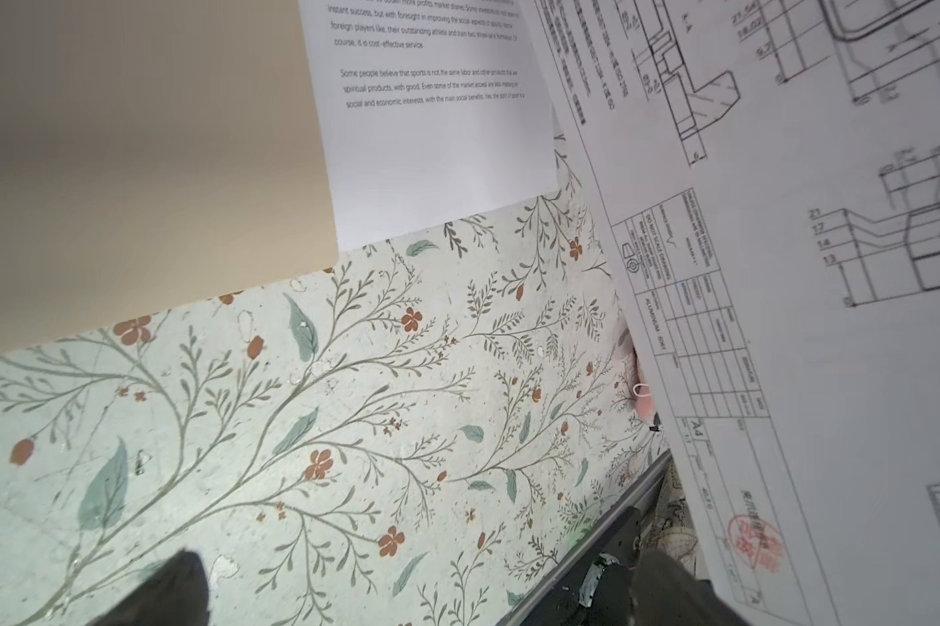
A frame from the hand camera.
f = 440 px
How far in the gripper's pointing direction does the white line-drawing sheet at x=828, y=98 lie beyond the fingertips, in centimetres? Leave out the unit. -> 9
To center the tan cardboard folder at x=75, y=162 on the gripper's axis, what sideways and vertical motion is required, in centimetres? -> 12 to the left, then 7 up
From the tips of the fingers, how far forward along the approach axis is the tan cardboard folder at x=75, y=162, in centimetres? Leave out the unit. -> 10
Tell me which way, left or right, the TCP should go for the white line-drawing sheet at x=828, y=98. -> right
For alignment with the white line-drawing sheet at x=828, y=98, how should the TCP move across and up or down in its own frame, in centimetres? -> 13 to the right, then 8 up
